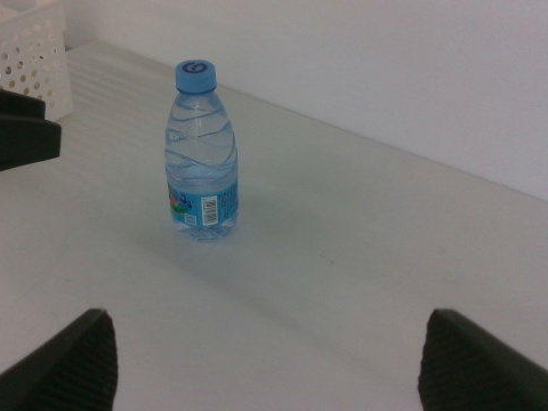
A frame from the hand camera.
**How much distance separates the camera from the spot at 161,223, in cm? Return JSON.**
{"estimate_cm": 52.1}

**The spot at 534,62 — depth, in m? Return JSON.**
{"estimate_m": 0.498}

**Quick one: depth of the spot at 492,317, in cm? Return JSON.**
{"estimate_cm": 44.4}

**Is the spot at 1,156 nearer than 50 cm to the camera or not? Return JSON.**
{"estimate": true}

